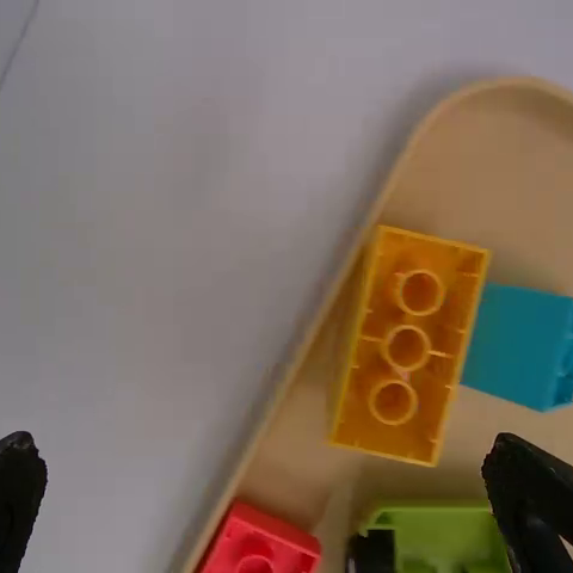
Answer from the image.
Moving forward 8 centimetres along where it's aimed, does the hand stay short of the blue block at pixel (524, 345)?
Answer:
no
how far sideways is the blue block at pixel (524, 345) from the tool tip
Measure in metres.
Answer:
right by 0.075 metres
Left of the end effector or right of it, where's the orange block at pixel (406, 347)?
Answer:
right
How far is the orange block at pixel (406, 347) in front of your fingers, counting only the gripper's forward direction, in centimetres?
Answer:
4.7 centimetres
